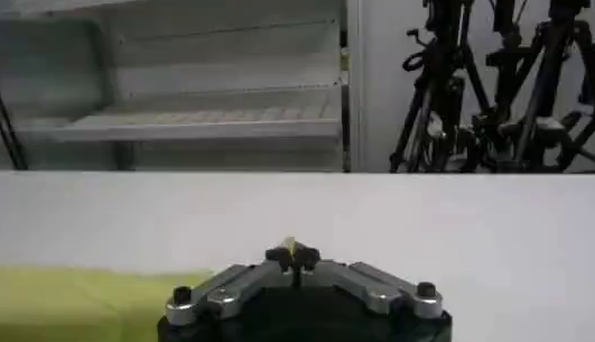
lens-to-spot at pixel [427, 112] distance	0.96 m
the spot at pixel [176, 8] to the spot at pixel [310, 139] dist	0.64 m
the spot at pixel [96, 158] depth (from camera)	1.39 m
